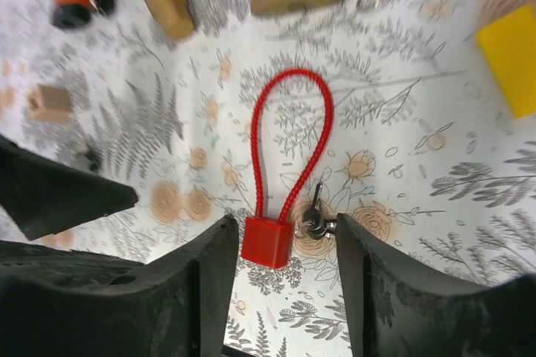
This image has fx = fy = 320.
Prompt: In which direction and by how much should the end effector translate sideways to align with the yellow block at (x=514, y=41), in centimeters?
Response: Right by 11.3 centimeters.

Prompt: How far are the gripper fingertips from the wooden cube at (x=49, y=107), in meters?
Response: 0.334 meters.

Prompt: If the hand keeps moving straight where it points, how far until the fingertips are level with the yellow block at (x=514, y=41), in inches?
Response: 2.9 inches.

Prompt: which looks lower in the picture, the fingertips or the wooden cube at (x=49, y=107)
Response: The fingertips.

